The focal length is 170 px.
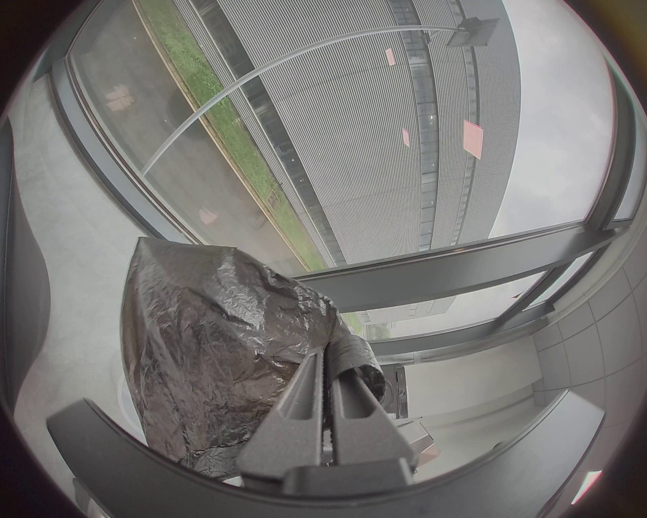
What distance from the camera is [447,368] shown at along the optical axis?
1.613 metres

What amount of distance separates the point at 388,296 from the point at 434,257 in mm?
240

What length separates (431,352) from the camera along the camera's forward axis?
174.9 cm

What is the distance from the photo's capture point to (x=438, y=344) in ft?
5.249

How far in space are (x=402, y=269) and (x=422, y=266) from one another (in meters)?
0.077

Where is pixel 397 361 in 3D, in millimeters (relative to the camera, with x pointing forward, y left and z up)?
(1810, -865, -1197)

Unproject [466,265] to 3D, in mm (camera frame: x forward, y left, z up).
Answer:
(548, -530, -23)

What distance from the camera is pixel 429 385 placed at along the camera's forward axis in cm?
155.8

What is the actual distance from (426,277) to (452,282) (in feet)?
0.311

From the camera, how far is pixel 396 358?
182.5cm

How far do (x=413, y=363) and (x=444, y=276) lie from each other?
178.0cm

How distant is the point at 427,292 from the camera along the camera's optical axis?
55.4cm

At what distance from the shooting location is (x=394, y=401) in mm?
1498

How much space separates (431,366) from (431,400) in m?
0.397

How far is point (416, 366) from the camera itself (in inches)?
68.17

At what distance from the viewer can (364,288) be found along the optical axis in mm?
628

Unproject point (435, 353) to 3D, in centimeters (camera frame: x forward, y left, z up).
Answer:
(173.1, -132.4, -111.6)
